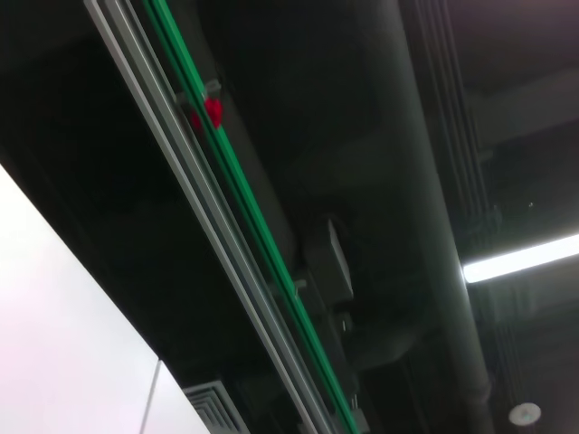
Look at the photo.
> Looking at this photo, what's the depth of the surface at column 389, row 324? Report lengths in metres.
about 2.93 m
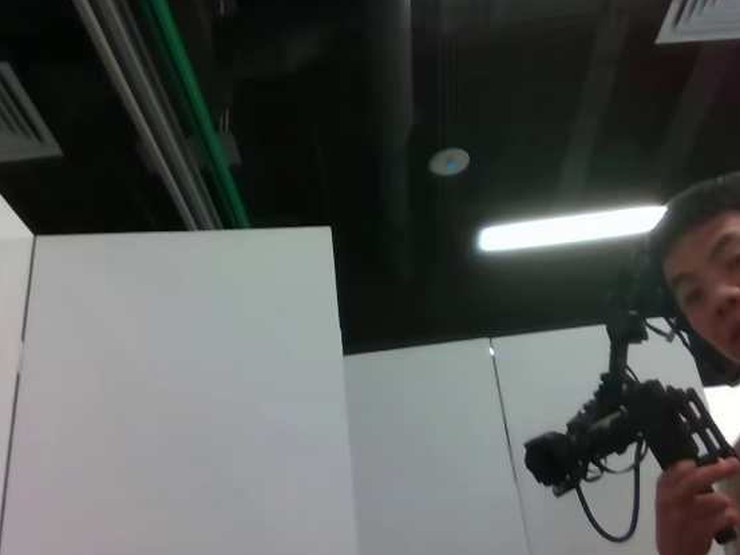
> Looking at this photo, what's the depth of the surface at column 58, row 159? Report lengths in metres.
about 3.04 m
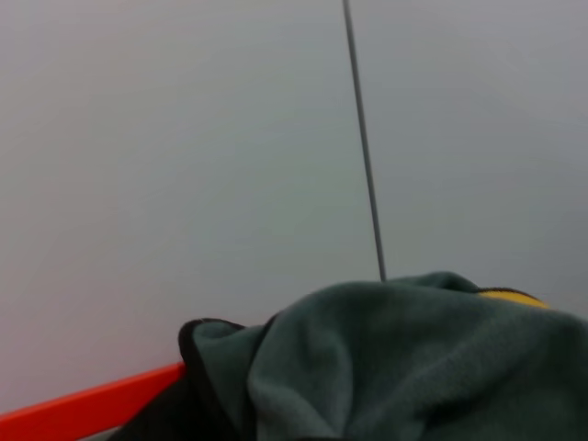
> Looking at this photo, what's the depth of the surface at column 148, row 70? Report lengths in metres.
about 0.37 m
